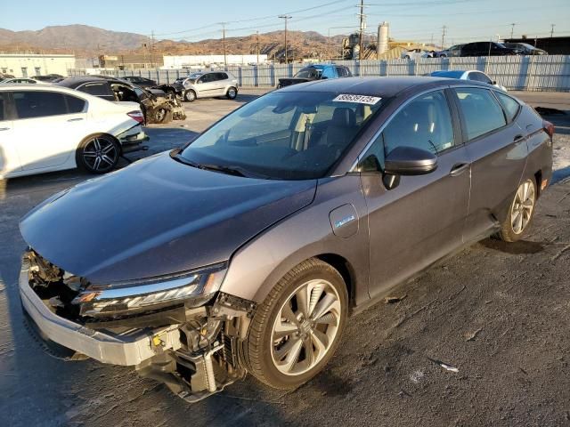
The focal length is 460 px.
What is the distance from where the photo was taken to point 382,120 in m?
3.01

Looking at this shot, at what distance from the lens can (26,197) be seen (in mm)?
6672

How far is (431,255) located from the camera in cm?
335

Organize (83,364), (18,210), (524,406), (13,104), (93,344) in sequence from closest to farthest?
1. (93,344)
2. (524,406)
3. (83,364)
4. (18,210)
5. (13,104)

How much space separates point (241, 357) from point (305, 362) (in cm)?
50

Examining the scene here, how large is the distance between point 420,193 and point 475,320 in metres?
1.04

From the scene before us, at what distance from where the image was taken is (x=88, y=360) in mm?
2912

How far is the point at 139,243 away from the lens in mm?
2244

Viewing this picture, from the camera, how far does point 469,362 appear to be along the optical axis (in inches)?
111

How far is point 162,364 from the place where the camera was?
7.20 ft

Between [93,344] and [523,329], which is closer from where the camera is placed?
[93,344]

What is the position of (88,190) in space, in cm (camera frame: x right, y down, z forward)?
(-131, -15, 304)

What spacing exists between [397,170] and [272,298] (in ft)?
3.67

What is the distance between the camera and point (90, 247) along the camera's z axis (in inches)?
89.6

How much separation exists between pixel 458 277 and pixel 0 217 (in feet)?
17.8

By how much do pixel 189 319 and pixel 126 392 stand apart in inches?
35.2

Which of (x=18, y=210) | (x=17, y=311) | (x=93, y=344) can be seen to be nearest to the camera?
(x=93, y=344)

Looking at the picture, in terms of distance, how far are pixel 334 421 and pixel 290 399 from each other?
280 millimetres

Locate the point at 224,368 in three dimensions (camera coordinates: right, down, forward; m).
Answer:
(-0.31, 0.79, 2.32)

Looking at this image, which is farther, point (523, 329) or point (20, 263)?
point (20, 263)

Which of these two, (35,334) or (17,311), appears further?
(17,311)

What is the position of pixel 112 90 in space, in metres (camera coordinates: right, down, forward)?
(-4.88, -3.50, 12.95)

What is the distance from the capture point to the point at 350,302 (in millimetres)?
2852
